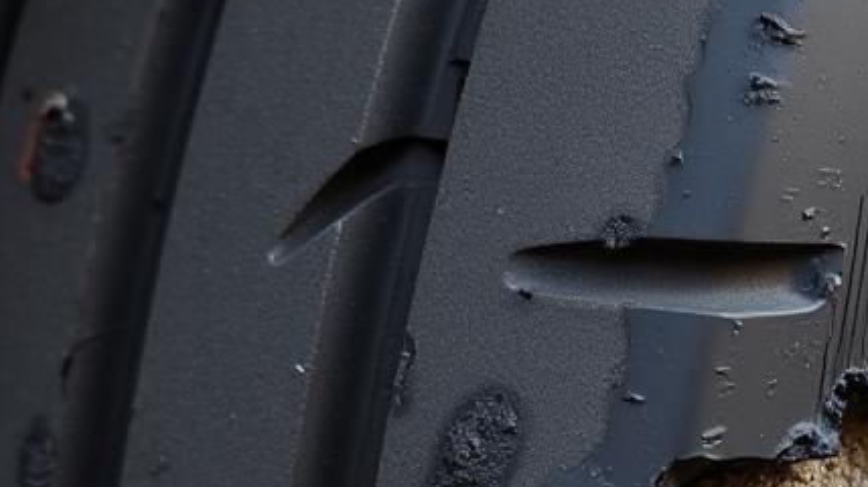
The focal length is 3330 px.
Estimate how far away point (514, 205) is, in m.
0.482
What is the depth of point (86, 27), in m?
0.511
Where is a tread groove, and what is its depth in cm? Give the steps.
Location: (678, 274)
Endpoints: (508, 270), (832, 274)
Apparent size = sqrt((832 - 508)**2 + (274 - 270)**2) = 324 px
Actual size ~ 4.7 cm
Distance = focal length * actual size / apparent size = 3330 * 4.7 / 324 = 48.3 cm
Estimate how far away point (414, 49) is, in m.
0.491
